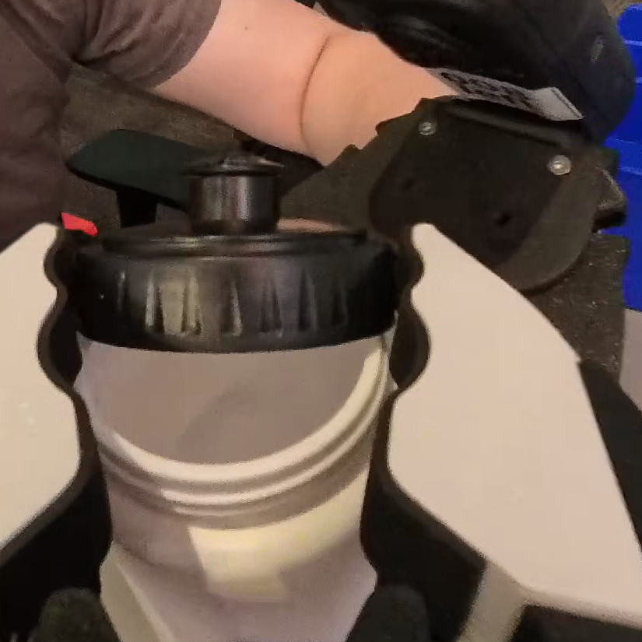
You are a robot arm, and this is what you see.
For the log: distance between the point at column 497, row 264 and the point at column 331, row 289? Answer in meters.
Around 0.072 m
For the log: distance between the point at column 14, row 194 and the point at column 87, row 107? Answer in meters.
Around 1.776 m
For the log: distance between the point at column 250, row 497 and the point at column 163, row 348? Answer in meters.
Around 0.032 m
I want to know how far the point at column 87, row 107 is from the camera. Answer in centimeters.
Around 195.1 cm
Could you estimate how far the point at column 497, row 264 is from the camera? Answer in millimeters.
Around 171 mm
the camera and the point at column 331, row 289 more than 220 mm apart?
No
